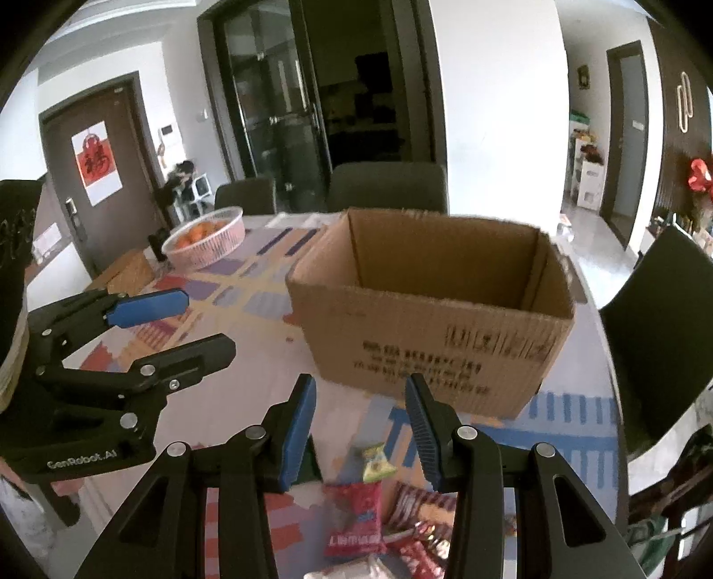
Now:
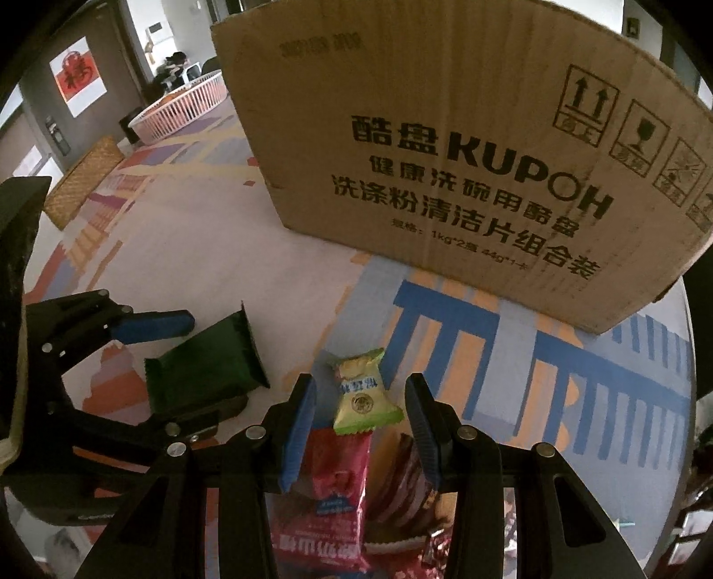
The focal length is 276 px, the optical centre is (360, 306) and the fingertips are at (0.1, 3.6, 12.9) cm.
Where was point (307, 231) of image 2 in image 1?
[336, 380]
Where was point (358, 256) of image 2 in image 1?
[367, 394]
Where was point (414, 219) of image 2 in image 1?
[394, 379]
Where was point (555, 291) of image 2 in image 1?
[474, 402]
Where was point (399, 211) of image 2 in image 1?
[387, 375]
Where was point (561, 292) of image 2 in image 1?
[478, 402]
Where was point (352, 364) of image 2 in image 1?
[369, 450]
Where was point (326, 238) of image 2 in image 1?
[348, 384]
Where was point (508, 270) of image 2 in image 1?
[446, 396]
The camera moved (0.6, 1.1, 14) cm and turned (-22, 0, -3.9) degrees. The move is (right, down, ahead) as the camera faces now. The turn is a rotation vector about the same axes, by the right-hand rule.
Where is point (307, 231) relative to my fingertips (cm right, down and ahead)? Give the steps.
Match in image 1: (336, 380)
Lens distortion: too large to triangulate
Depth ~ 17.3 cm
Right of the camera ~ -3.5 cm
Down from the camera ~ -4.9 cm
From the fingertips = (right, down, depth) - fingertips = (-3.5, -4.9, 17.3) - (0.1, 3.6, 12.9) = (-3.6, -8.5, 4.4) cm
Between the fingers? no
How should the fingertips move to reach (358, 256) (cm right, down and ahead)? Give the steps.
Match in image 1: (367, 394)
Lens distortion: too large to triangulate
Depth ~ 16.9 cm
Right of the camera = (x - centre x) * depth / focal length = (358 - 360) * 16.9 / 276 = -0.1 cm
Down from the camera = (y - centre y) * depth / focal length = (256 - 306) * 16.9 / 276 = -3.1 cm
From the fingertips = (right, down, depth) - fingertips = (-0.1, -3.1, 16.9) - (0.1, 3.6, 12.9) = (-0.2, -6.7, 4.0) cm
Between the fingers? no
